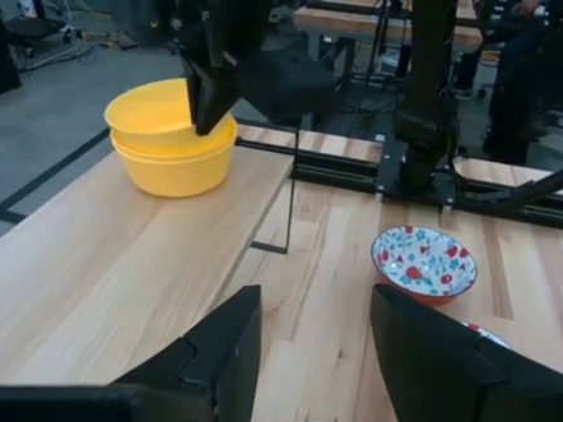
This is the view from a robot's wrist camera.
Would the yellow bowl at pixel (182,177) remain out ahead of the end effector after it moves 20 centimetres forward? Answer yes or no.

yes

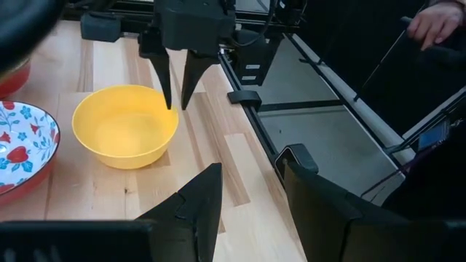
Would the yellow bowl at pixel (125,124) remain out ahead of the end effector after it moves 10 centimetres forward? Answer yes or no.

yes

